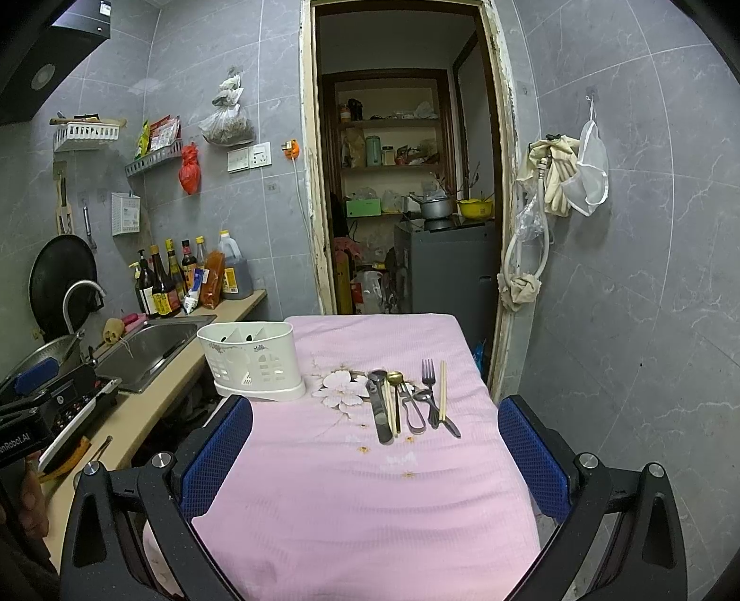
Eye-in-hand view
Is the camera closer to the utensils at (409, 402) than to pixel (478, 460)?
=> nope
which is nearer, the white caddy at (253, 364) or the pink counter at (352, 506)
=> the pink counter
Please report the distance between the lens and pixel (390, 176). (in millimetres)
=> 2143 millimetres
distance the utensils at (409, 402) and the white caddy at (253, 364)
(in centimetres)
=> 26.4 centimetres
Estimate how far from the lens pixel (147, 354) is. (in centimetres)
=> 78.8 centimetres
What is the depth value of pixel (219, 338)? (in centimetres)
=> 49.6 centimetres
